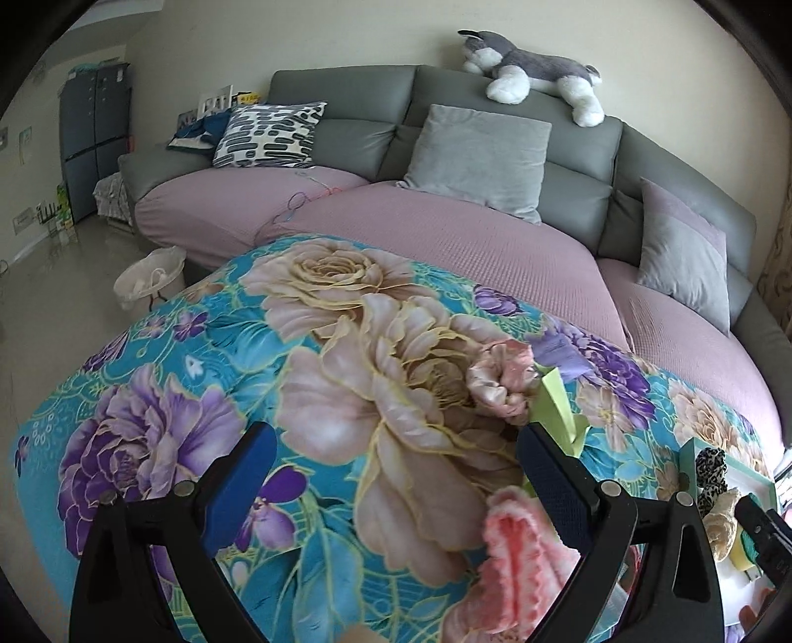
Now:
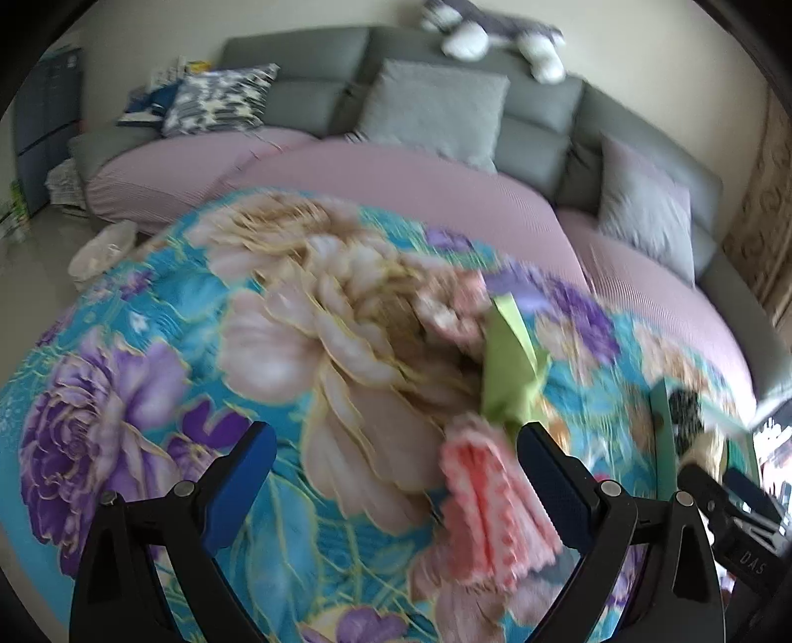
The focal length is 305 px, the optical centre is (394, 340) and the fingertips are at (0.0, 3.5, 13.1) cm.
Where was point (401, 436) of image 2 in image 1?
[447, 499]
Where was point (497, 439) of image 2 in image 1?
[533, 509]
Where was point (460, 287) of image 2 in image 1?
[510, 361]
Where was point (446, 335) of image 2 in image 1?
[494, 406]
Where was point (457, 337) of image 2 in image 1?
[504, 409]
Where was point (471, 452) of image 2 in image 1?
[511, 522]
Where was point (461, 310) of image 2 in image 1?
[509, 383]
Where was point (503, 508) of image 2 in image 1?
[533, 572]
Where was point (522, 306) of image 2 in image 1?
[565, 373]
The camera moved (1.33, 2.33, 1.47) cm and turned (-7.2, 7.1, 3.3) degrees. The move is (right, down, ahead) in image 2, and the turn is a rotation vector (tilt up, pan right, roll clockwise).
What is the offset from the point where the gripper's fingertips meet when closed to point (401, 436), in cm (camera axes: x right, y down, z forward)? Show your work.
Match in image 1: (447, 499)
Lens distortion: too large to triangulate
Estimated depth ≈ 19.7 cm
Right of the camera ≈ 0.5 cm
Down from the camera ≈ 6.4 cm
Offset = (right, down, depth) - fingertips = (0.5, 6.4, 19.7) - (0.0, 3.5, 13.1) = (0.5, 2.9, 6.6) cm
Between the fingers? no
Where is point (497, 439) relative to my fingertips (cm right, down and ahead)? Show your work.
Match in image 1: (533, 509)
Lens distortion: too large to triangulate
Estimated depth ≈ 14.4 cm
Right of the camera ≈ 5.3 cm
Down from the camera ≈ 5.1 cm
Offset = (right, down, depth) - fingertips = (5.3, 5.1, 14.4) - (0.0, 3.5, 13.1) = (5.3, 1.6, 1.3) cm
Between the fingers? no
